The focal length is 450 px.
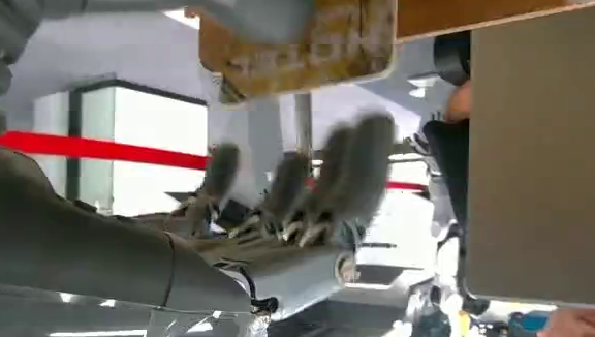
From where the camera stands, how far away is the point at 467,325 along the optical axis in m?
1.877

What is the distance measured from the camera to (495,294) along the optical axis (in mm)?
227

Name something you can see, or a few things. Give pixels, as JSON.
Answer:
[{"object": "beige patterned card", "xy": [330, 29]}]

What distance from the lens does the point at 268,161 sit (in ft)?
4.744

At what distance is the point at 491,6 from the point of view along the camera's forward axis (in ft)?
0.397

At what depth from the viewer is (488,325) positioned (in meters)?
1.884

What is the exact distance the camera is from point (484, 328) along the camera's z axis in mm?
1888
